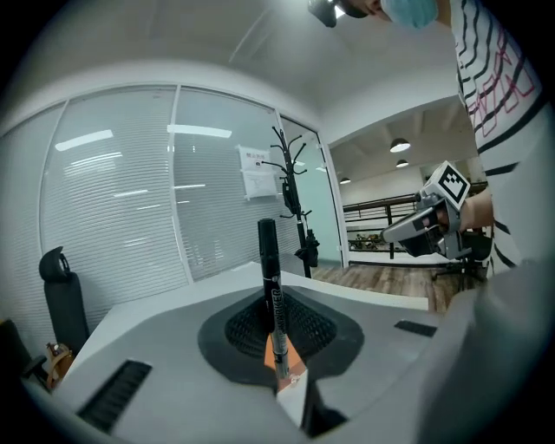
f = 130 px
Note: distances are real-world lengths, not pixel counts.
From pixel (218, 247) to pixel (342, 241) it is 76.3 inches.
The vector from pixel (251, 210) to pixel (284, 205) has a length of 14.6 inches.
Measured in 3D, the distance from pixel (277, 205) to pixel (166, 211) is 35.9 inches.
Looking through the camera, pixel (251, 210) is about 42.0 inches away.
From the lens, pixel (342, 241) is about 81.0 inches away.
Pixel (196, 122) is at a depth of 31.8 inches.
Seen from the camera, pixel (277, 205) lies further off than pixel (166, 211) by about 22.5 inches.
Comparing pixel (284, 205) with pixel (218, 247), the object at greater depth is pixel (284, 205).
